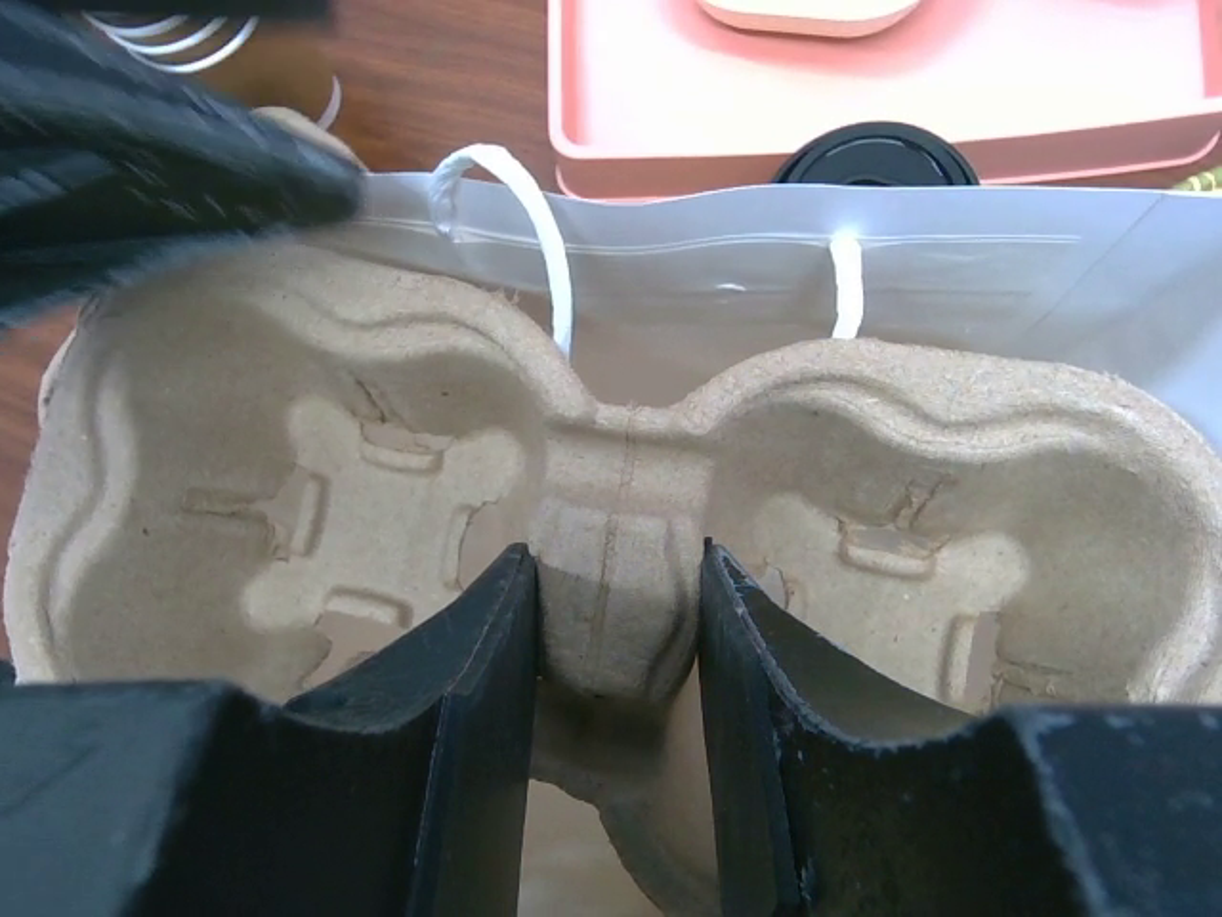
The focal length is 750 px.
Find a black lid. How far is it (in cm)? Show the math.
Pixel: (881, 151)
Edge pixels: (799, 151), (964, 156)
Size in pixels = sqrt((964 - 799)^2 + (156 - 151)^2) = 165 px
Real size ≈ 6.4 cm
Distance from the camera = focal length * real size / size in pixels = 750 * 6.4 / 165 = 29.1 cm
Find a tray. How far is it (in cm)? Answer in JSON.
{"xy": [673, 104], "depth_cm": 41.0}
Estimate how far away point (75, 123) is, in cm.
9.3
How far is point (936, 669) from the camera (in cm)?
15.7
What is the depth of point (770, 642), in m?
0.09
